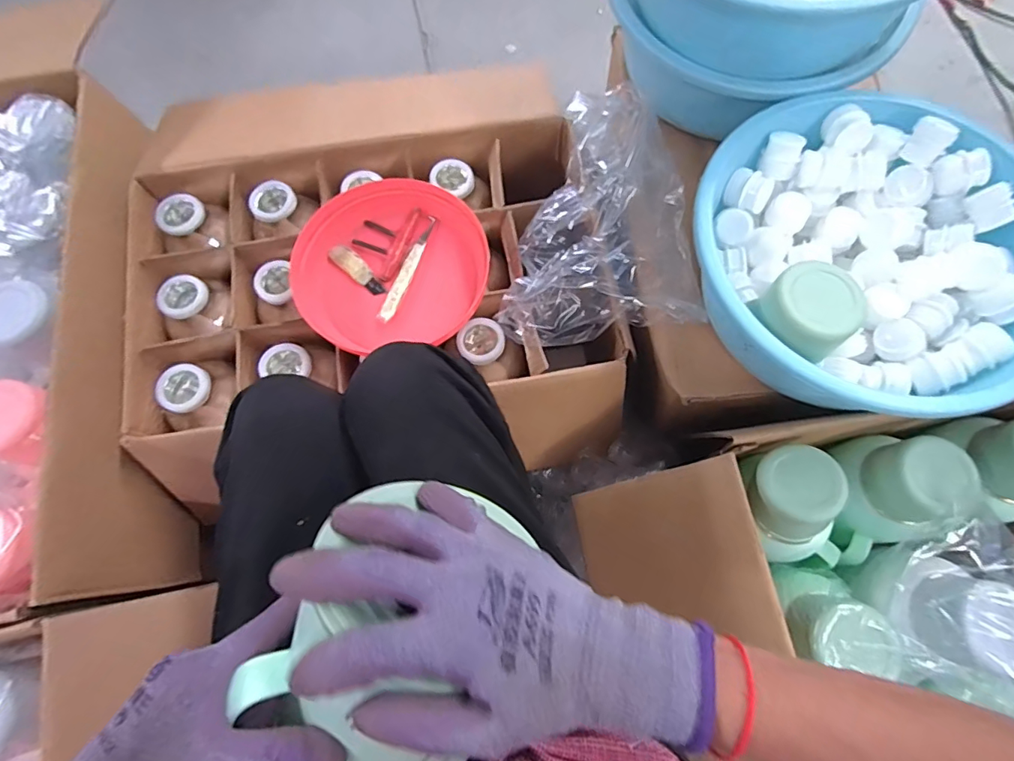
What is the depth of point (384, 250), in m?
0.60
